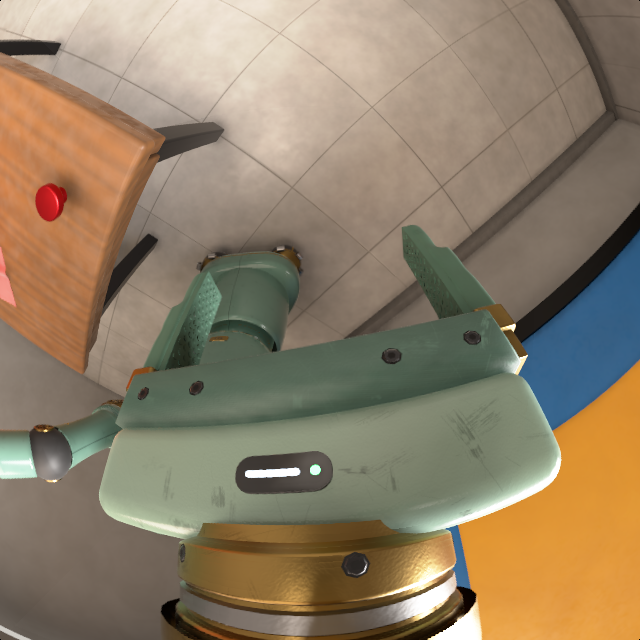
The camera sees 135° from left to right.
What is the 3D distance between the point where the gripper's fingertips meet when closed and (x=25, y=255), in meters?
0.751

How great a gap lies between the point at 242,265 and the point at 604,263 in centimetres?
145.2

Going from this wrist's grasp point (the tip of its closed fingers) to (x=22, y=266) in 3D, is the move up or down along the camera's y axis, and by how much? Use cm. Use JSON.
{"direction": "up", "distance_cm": 10.4}

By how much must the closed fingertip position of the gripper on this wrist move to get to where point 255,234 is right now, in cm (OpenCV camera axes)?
(-29.8, -37.4, 107.9)

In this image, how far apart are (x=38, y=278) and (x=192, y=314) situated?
715mm

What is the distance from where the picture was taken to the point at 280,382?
0.062 meters

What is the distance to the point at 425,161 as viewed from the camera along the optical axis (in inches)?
40.30

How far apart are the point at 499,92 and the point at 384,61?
580mm

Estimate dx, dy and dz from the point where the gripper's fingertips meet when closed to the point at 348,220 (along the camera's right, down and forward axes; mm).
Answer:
(142, -434, 1066)

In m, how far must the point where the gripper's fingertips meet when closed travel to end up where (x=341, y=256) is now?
1.233

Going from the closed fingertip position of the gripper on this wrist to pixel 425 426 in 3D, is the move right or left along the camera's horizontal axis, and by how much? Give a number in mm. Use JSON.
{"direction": "right", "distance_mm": 28}

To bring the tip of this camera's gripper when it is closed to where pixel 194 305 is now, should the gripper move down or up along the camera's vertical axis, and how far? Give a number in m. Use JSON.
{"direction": "down", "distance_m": 0.025}

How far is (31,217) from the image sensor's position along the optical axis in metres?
0.317

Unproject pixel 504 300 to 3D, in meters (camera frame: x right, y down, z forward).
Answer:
(0.828, -0.088, 1.027)

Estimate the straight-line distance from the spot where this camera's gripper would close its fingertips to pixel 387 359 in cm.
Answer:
10.1

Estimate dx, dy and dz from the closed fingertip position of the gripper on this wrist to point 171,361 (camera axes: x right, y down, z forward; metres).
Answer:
(-0.052, 0.050, -0.050)

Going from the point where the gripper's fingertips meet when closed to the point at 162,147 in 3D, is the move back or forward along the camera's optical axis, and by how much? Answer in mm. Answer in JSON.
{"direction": "forward", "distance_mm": 313}

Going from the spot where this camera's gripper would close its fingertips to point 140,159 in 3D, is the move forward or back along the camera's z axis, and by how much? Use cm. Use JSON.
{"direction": "forward", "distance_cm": 17.4}

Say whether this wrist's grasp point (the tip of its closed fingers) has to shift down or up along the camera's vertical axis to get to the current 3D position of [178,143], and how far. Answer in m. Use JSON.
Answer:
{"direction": "up", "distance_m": 0.428}

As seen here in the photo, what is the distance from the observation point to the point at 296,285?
113.6 cm
